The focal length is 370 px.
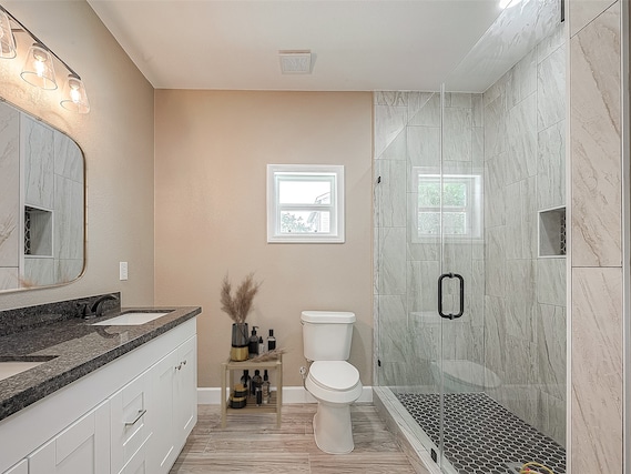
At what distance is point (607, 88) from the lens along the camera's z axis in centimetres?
88

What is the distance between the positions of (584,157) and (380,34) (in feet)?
5.81

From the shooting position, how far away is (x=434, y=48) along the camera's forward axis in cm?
250

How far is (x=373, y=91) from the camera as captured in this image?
10.3ft

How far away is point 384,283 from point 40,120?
96.8 inches

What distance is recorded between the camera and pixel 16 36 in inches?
57.7

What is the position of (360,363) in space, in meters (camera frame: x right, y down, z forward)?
(0.37, 1.05, 3.09)

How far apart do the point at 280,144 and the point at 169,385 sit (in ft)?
6.61

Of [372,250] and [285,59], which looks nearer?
[285,59]

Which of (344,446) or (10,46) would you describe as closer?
(10,46)

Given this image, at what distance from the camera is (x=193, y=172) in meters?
3.01

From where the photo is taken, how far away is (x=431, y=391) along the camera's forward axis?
2177 millimetres

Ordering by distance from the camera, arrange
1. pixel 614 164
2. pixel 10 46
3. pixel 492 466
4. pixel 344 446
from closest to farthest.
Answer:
1. pixel 614 164
2. pixel 10 46
3. pixel 492 466
4. pixel 344 446

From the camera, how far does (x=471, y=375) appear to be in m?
1.86

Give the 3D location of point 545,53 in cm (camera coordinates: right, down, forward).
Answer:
(85, -68, 141)

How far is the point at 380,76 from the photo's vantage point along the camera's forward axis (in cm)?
287

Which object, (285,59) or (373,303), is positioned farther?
(373,303)

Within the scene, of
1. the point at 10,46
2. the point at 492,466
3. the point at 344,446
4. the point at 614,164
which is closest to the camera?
the point at 614,164

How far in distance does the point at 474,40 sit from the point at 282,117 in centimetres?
147

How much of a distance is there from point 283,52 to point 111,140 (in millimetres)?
1257

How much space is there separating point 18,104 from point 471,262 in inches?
84.5

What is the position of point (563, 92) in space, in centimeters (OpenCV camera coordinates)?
(77, -45, 118)

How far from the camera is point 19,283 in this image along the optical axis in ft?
4.73
